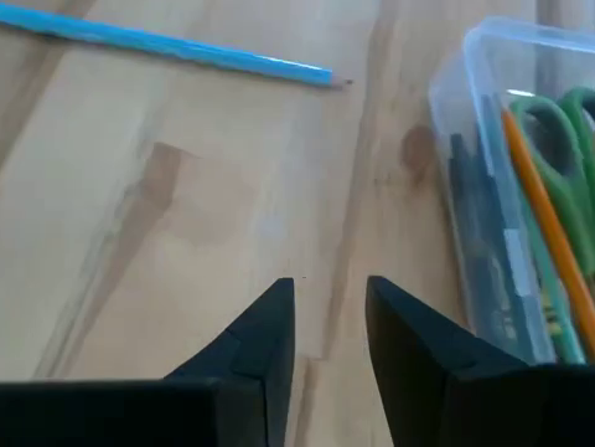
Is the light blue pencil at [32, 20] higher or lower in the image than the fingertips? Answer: The light blue pencil at [32, 20] is higher in the image.
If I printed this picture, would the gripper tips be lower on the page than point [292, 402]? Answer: No.
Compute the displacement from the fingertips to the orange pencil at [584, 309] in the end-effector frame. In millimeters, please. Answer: Move 119 mm right, 40 mm down and 56 mm forward.
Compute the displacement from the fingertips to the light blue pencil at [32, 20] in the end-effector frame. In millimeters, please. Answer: Move 111 mm left, 77 mm up and 79 mm forward.
